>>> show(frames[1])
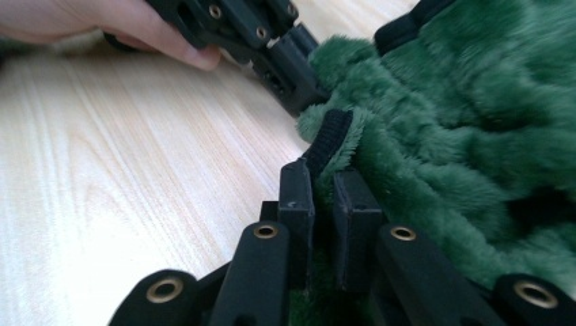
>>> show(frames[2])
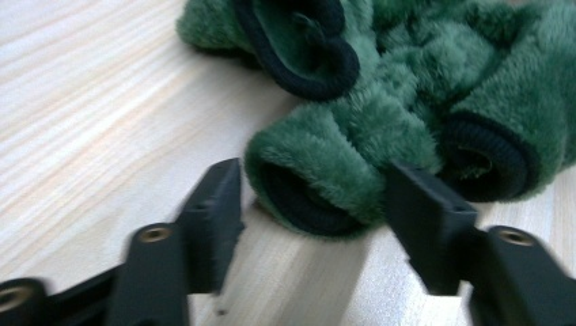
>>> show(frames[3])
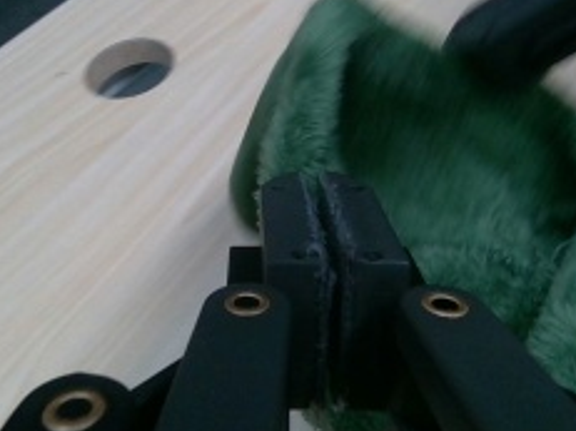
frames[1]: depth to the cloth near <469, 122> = 92 mm
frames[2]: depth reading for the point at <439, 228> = 68 mm
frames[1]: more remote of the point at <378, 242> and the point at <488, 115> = The point at <488, 115>
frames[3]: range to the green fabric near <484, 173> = 175 mm
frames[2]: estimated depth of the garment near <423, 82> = 106 mm
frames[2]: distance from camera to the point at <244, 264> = 105 mm
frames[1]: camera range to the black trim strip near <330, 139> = 93 mm
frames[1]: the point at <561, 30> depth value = 98 mm
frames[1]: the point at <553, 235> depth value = 75 mm
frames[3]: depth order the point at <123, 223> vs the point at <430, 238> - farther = The point at <123, 223>
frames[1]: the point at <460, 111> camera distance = 93 mm
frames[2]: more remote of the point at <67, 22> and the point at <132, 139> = The point at <67, 22>
